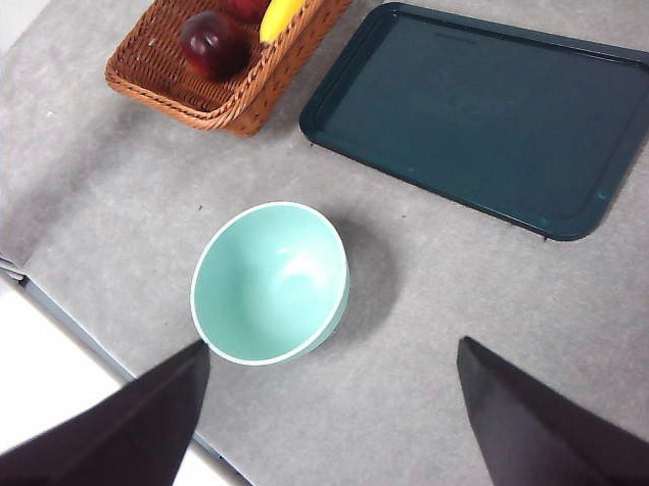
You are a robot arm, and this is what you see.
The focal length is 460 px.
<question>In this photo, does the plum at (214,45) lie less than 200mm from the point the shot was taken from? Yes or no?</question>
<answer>No</answer>
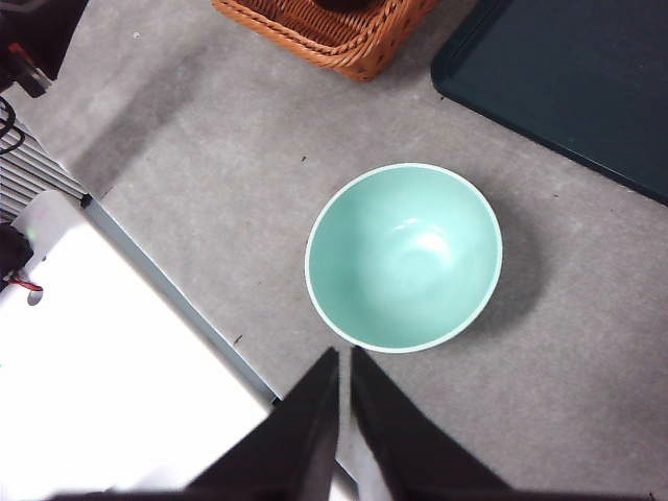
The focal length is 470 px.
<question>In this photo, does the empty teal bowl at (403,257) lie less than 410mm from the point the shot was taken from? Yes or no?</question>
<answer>Yes</answer>
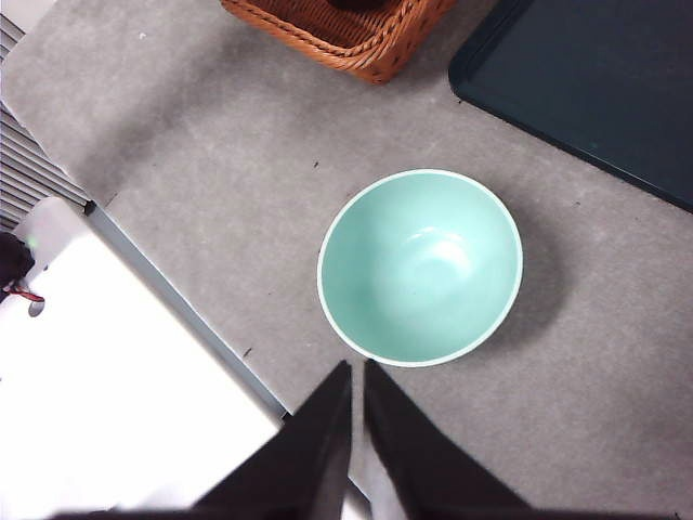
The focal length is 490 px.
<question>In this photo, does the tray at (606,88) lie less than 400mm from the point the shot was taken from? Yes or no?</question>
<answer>Yes</answer>
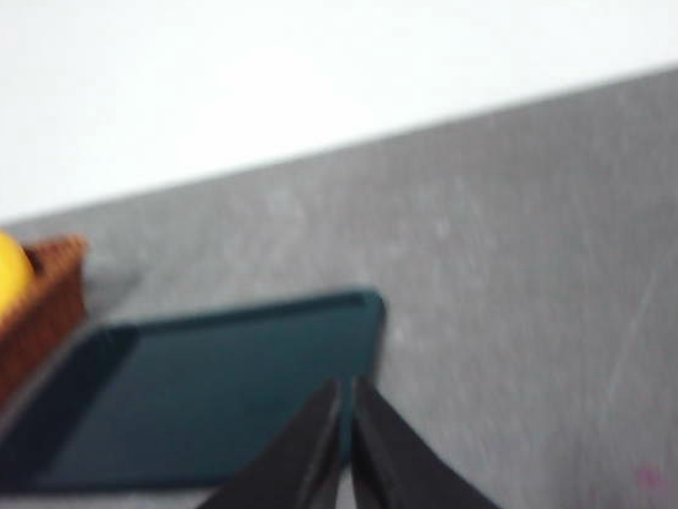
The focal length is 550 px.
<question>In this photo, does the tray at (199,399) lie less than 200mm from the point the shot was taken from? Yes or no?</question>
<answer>No</answer>
